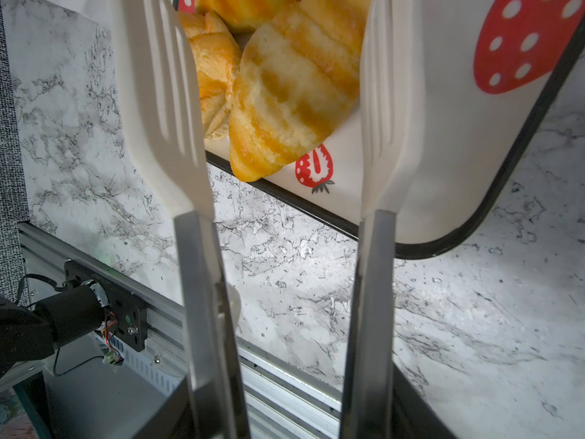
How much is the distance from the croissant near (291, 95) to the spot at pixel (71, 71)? about 14.9 in
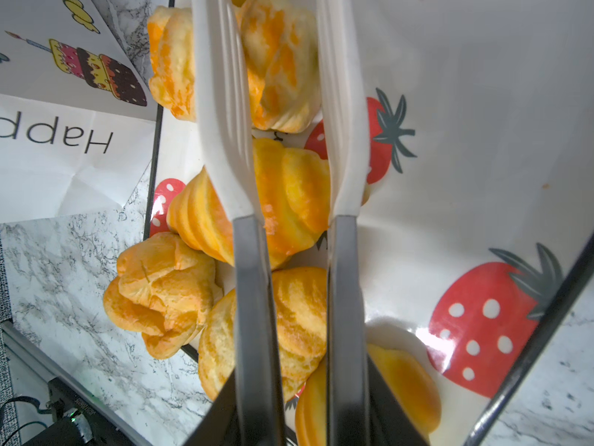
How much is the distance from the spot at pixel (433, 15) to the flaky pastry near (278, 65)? about 3.1 in
